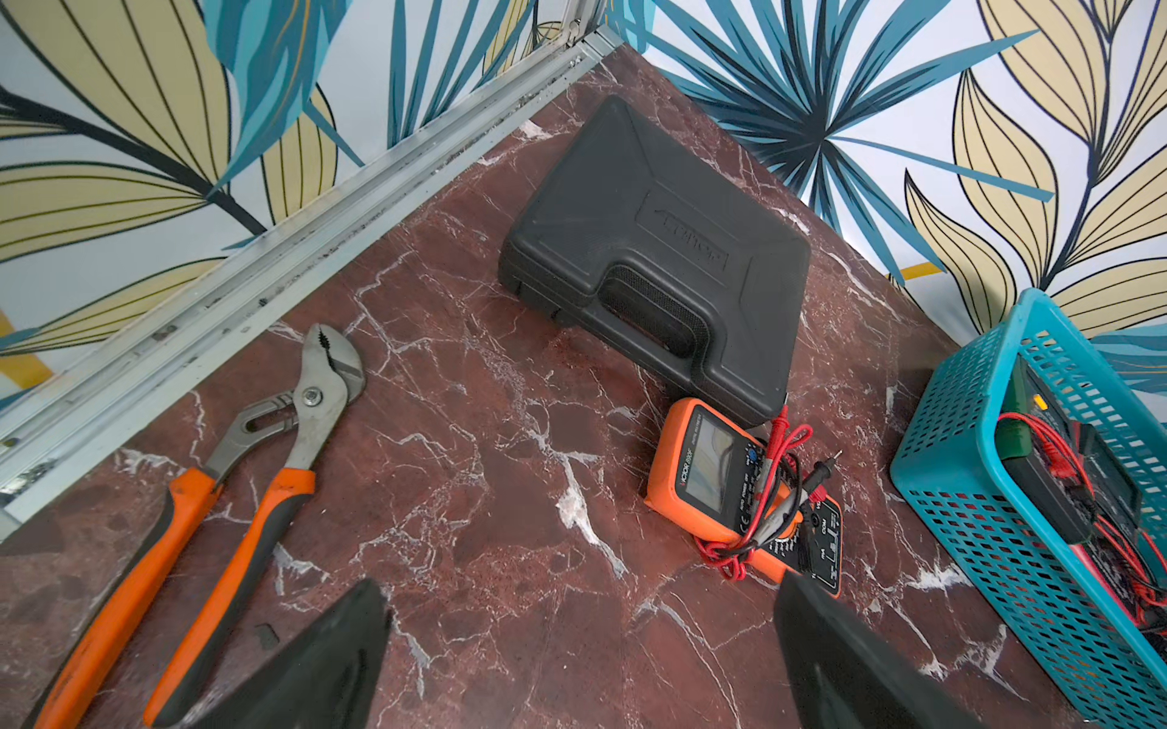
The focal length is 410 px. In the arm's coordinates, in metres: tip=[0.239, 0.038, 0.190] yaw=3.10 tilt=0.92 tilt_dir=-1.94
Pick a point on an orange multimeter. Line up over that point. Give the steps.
Orange multimeter: pixel (707, 477)
Spot straight below the gripper: (467, 561)
Offset right in the picture ≈ 0.149 m
Offset up in the picture ≈ 0.047 m
Picture right, in the arm's axes = (cos(yaw), sin(yaw)) = (cos(3.10), sin(3.10)) = (-0.999, 0.042)
Picture up, in the arm's axes = (-sin(yaw), cos(yaw)) = (-0.042, -0.999)
Move = offset right × picture right + offset up × picture up = 0.149 × (-0.999, 0.042) + 0.047 × (-0.042, -0.999) = (-0.151, -0.041) m
New position = tip + move = (0.239, 0.038) + (-0.151, -0.041) = (0.088, -0.003) m
Length of the move = √((-0.151)² + (-0.041)²) = 0.156 m
Lined up before the move (within 0.02 m)? 0.156 ≥ 0.02, so no
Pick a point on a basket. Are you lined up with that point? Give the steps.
Basket: pixel (1027, 557)
Spot straight below the gripper: (467, 561)
Offset right in the picture ≈ 0.426 m
Offset up in the picture ≈ -0.004 m
Picture right, in the arm's axes = (cos(yaw), sin(yaw)) = (cos(3.10), sin(3.10)) = (-0.999, 0.042)
Picture up, in the arm's axes = (-sin(yaw), cos(yaw)) = (-0.042, -0.999)
Move = offset right × picture right + offset up × picture up = 0.426 × (-0.999, 0.042) + (-0.004) × (-0.042, -0.999) = (-0.425, 0.022) m
New position = tip + move = (0.239, 0.038) + (-0.425, 0.022) = (-0.186, 0.060) m
Length of the move = √((-0.425)² + 0.022²) = 0.426 m
Lined up (within 0.02 m)? 0.426 ≥ 0.02, so no
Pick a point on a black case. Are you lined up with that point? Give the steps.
Black case: pixel (646, 254)
Spot straight below the gripper: (467, 561)
Offset right in the picture ≈ 0.099 m
Offset up in the picture ≈ 0.192 m
Picture right, in the arm's axes = (cos(yaw), sin(yaw)) = (cos(3.10), sin(3.10)) = (-0.999, 0.042)
Picture up, in the arm's axes = (-sin(yaw), cos(yaw)) = (-0.042, -0.999)
Move = offset right × picture right + offset up × picture up = 0.099 × (-0.999, 0.042) + 0.192 × (-0.042, -0.999) = (-0.107, -0.188) m
New position = tip + move = (0.239, 0.038) + (-0.107, -0.188) = (0.132, -0.150) m
Length of the move = √((-0.107)² + (-0.188)²) = 0.216 m
Lined up (within 0.02 m)? 0.216 ≥ 0.02, so no
